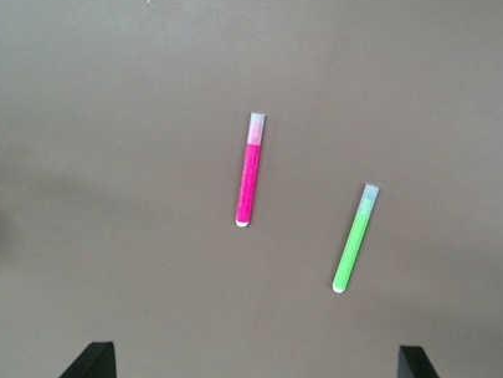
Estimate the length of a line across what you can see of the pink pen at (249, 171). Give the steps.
True size ~ 13.4 cm
Edges: (241, 227), (258, 113)
Size in pixels = sqrt((258 - 241)**2 + (227 - 113)**2) = 115 px
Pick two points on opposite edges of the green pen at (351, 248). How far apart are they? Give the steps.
True size ~ 13.3 cm
Edges: (337, 292), (372, 185)
Size in pixels = sqrt((372 - 337)**2 + (292 - 185)**2) = 113 px
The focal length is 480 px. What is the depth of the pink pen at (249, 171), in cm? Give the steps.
Distance = focal length * true size / size in pixels = 480 * 13.4 / 115 = 55.9 cm
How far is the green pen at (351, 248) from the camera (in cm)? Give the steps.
Distance = focal length * true size / size in pixels = 480 * 13.3 / 113 = 56.5 cm
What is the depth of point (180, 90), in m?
0.554
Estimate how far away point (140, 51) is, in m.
0.552
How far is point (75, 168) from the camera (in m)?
0.584
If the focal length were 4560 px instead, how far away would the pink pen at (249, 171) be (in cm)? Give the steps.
Distance = focal length * true size / size in pixels = 4560 * 13.4 / 115 = 531.3 cm
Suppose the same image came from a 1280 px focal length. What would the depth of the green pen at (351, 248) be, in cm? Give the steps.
Distance = focal length * true size / size in pixels = 1280 * 13.3 / 113 = 150.7 cm
